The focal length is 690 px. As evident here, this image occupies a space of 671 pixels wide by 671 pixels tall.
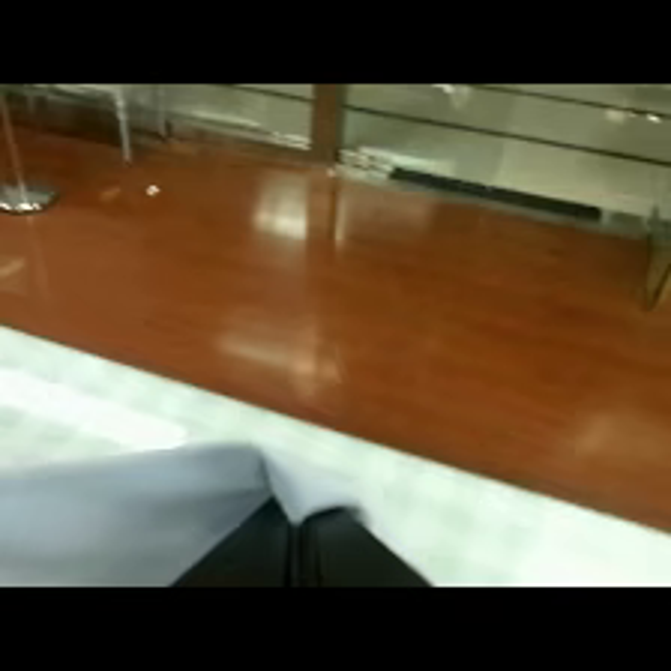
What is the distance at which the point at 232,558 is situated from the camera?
0.469ft

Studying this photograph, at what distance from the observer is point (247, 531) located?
0.522ft

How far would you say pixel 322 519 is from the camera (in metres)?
0.169

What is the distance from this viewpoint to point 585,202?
1.483 m

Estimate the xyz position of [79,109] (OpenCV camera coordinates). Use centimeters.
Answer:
(-53.5, -66.5, 173.6)

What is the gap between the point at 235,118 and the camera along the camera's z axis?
167.4 cm

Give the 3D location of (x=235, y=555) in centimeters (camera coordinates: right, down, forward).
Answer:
(-1.2, 3.9, 14.4)

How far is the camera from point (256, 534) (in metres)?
0.157

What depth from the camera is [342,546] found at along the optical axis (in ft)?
0.493

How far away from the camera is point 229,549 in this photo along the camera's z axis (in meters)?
0.148

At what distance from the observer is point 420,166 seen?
1592 mm

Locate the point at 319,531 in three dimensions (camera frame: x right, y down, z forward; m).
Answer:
(0.007, 0.037, 0.162)
